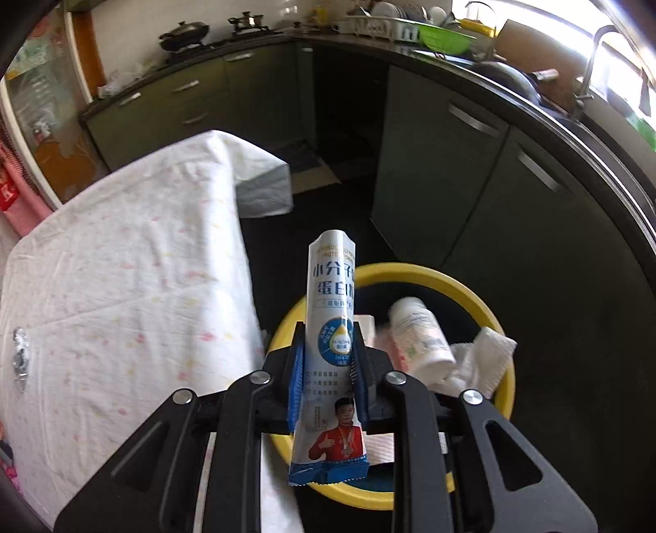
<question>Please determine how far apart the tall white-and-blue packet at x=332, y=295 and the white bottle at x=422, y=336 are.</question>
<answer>13.5 centimeters.</answer>
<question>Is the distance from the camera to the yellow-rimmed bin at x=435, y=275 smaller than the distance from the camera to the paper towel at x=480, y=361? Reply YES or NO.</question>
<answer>NO.</answer>
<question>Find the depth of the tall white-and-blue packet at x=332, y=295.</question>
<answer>10.4 centimeters.</answer>
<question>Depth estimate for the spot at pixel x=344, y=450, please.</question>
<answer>7.7 centimeters.</answer>
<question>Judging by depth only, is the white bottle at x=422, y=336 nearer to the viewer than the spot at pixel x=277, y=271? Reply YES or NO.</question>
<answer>YES.</answer>
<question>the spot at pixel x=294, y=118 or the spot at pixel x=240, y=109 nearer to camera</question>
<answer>The spot at pixel x=240, y=109.</answer>
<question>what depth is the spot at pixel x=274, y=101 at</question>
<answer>121.6 centimeters.</answer>
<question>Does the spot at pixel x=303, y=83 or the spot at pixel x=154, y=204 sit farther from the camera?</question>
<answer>The spot at pixel x=303, y=83.</answer>
